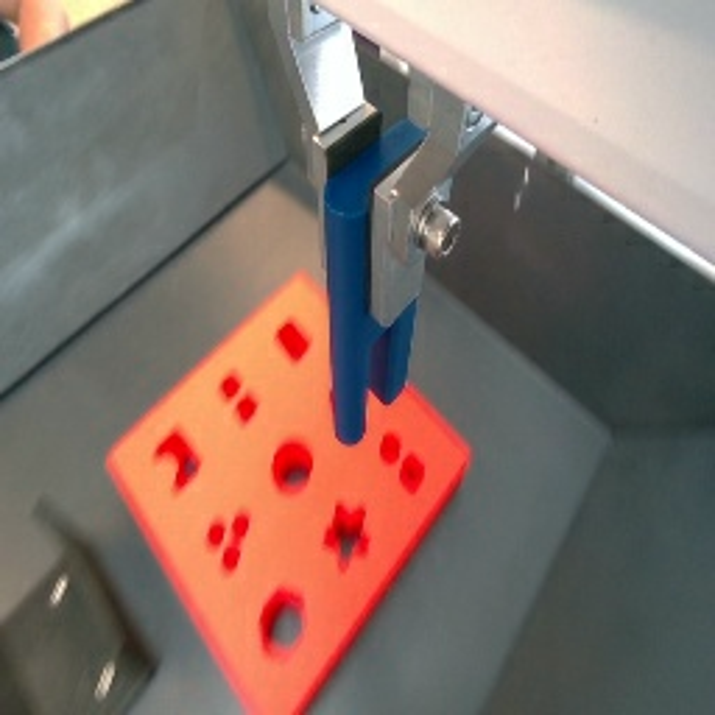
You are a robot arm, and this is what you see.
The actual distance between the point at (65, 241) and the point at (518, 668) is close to 54 centimeters.
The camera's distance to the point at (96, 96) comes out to 47 centimeters.
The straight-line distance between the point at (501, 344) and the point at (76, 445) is 46 centimeters.
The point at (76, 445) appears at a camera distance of 44 centimeters.
